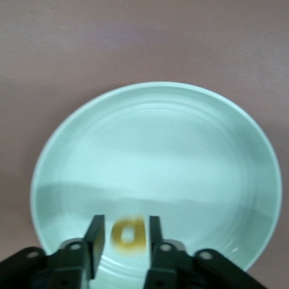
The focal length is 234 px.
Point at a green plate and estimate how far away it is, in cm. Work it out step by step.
Location: (153, 150)
Edge pixels: (30, 204), (277, 162)
Size in pixels = sqrt((277 - 30)^2 + (204 - 162)^2) = 251 px
True size: about 19.2 cm
Distance = focal length * true size / size in pixels = 234 * 19.2 / 251 = 17.9 cm
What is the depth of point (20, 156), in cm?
19.6
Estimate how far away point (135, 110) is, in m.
0.183
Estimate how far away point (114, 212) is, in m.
0.207
